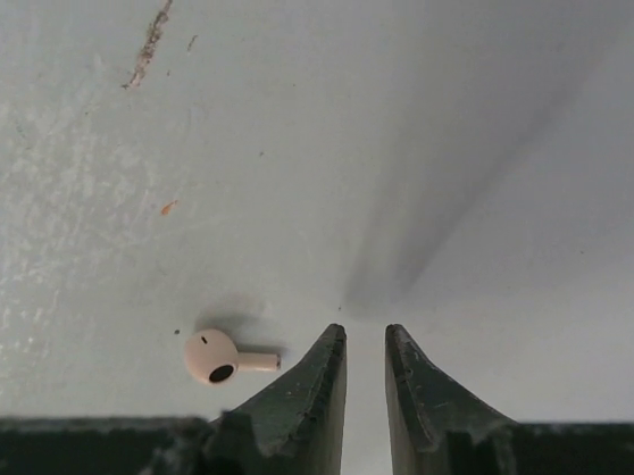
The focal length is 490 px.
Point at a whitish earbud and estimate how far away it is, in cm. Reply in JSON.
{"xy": [211, 358], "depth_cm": 14.9}
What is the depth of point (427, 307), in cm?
16.3
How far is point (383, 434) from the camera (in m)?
0.206
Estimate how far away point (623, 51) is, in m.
0.119
